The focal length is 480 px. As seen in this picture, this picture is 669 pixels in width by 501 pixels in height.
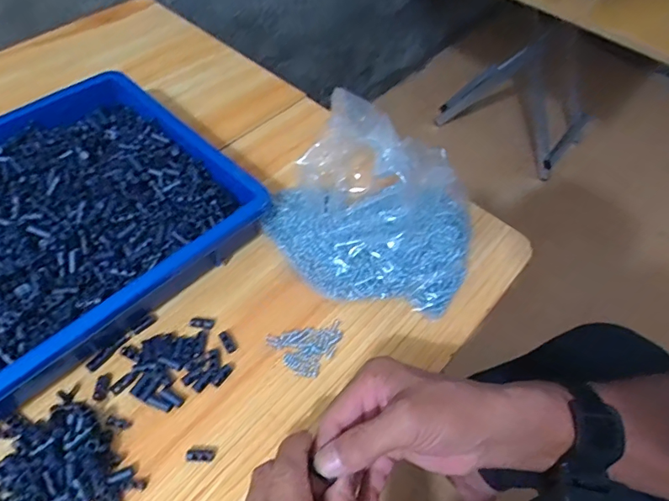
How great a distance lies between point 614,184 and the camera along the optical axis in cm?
116.5

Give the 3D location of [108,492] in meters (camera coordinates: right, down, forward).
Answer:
(-0.151, 0.163, 0.320)

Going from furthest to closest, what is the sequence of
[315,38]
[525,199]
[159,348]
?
[525,199]
[315,38]
[159,348]

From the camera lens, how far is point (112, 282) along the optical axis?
1.236 feet

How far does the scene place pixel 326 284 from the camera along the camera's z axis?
41.2cm

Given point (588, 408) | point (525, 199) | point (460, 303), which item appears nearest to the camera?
point (588, 408)

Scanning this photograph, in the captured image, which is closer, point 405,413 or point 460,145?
point 405,413

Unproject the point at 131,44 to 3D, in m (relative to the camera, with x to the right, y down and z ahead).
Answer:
(-0.284, -0.288, 0.669)

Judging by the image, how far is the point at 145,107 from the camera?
0.482 meters

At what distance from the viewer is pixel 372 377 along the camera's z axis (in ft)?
1.054

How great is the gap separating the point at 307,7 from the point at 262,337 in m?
0.809

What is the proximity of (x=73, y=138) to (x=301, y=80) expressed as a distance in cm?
70.4

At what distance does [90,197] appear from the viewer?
0.406 metres

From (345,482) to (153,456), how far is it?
0.485ft

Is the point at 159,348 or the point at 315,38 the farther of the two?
the point at 315,38

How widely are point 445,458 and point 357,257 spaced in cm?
17.3

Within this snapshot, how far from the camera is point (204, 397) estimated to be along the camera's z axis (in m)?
0.366

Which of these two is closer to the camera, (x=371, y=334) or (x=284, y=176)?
(x=371, y=334)

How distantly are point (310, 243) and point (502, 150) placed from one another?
100.7 cm

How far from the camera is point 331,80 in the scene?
1141mm

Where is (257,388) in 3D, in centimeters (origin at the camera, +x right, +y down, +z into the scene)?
(-6.0, 10.9, 37.5)

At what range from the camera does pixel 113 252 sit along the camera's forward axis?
394 mm

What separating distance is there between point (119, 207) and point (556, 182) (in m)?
1.116
